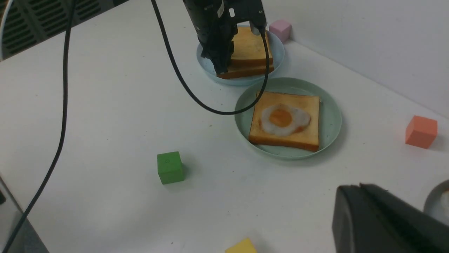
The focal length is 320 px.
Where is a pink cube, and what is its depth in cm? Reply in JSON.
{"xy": [281, 26], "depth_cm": 69.6}
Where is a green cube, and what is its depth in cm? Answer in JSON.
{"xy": [170, 171], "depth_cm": 48.3}
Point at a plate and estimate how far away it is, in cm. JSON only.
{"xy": [287, 85], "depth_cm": 62.2}
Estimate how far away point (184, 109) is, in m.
0.60
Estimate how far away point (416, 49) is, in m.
0.54
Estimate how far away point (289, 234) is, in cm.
44.9
